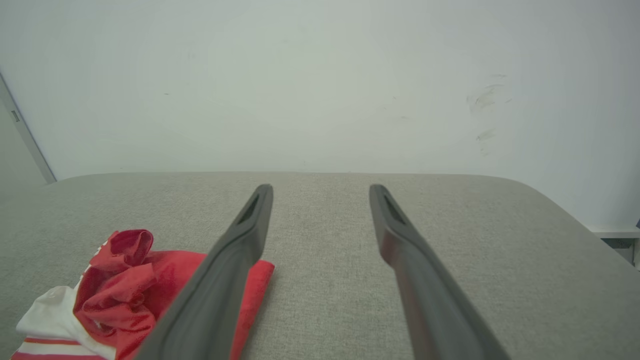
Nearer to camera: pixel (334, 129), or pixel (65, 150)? Pixel (334, 129).
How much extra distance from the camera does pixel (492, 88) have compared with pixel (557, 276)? 31.4 cm.
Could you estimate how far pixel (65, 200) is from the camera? 45.9 cm.
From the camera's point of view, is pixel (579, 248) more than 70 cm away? No.
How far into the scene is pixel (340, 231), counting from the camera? 31.7 cm.
